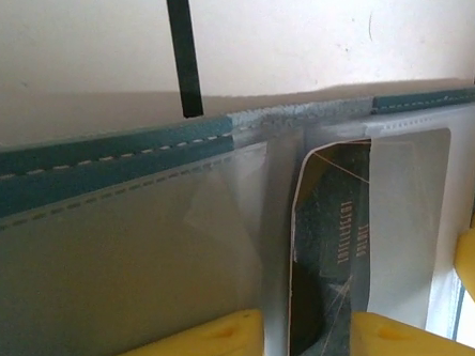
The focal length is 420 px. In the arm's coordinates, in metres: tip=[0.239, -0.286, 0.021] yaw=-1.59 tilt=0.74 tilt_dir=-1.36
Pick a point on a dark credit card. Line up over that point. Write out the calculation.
Dark credit card: pixel (330, 241)
Spot straight below the gripper: (306, 331)
Gap right in the image: about 0.007 m
Gap up in the image: about 0.020 m
Image right, in the arm's axes = (cos(yaw), sin(yaw)) = (cos(-1.59), sin(-1.59)) = (-0.019, -1.000)
Image up, in the arm's axes = (-sin(yaw), cos(yaw)) = (1.000, -0.019)
Move = gap right * image right + gap up * image up = 0.007 * (-0.019, -1.000) + 0.020 * (1.000, -0.019) = (0.020, -0.007) m
New position = tip + move = (0.239, -0.286) + (0.020, -0.007) = (0.259, -0.293) m
Distance to move = sqrt(0.020^2 + (-0.007)^2) = 0.021 m
Lined up to begin with (within 0.02 m)? 0.021 >= 0.02, so no
